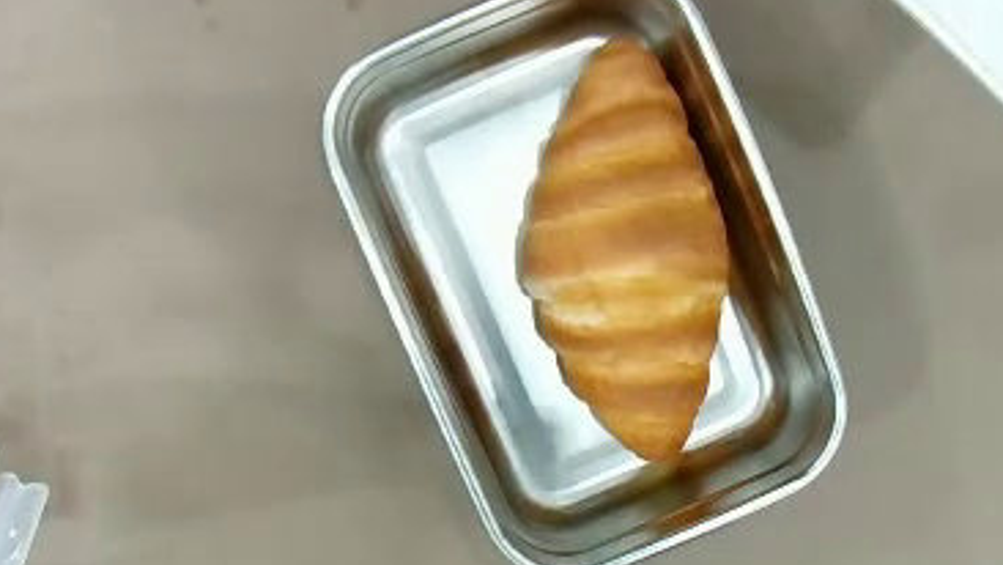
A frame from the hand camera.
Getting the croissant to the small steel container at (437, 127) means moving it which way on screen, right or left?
Left.

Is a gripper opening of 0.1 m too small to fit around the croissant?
No.

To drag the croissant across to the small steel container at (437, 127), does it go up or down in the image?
Up.

